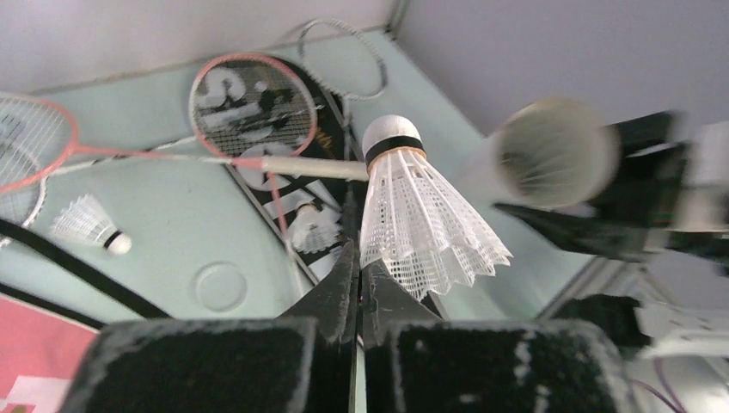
(1) camera to the surface at (390, 63) distance pls
I need it in inches. Format: JSON
Solution: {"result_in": 33.6}
(2) In this picture, how far from the camera is the surface at (142, 116), in inches? Format: JSON
Solution: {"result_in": 23.1}
(3) is the black cover at (333, 129) further away than 15 inches from cam
Format: JSON
Solution: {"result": true}
(4) The surface at (480, 52) farther than the surface at (620, 35) by, in inches? Format: JSON
Solution: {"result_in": 8.0}
(5) Say which is more distant from the camera: the surface at (432, 231) or the table at (163, 228). Format: JSON
Solution: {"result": "table at (163, 228)"}
